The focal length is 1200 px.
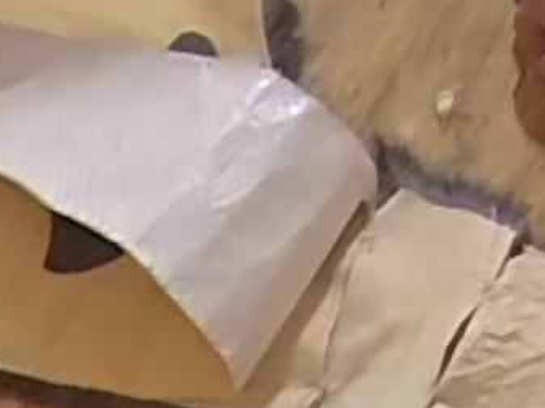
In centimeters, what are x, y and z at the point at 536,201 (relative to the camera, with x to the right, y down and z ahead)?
(10.2, -0.1, 46.1)

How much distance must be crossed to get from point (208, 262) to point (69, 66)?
14.0 centimetres

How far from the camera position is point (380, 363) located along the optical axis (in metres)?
0.421

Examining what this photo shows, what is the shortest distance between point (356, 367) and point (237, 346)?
0.051 metres

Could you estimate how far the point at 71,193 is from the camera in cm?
42.7

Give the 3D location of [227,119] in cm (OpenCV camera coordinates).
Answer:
(-1.6, -3.0, 43.4)

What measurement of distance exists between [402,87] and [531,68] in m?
0.054

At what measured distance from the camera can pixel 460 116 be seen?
0.493m

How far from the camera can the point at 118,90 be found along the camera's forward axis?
1.530 ft

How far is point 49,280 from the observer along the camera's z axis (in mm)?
470

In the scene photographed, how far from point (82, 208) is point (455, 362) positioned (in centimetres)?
13.8

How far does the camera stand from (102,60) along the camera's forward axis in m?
0.496

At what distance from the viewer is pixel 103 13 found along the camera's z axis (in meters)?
0.545

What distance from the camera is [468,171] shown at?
47.7 cm

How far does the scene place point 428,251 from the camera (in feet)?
1.455

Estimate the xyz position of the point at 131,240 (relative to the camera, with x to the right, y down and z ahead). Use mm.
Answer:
(-47, 12, 400)

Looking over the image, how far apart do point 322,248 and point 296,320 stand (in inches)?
1.12

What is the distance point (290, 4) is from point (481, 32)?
8.6cm
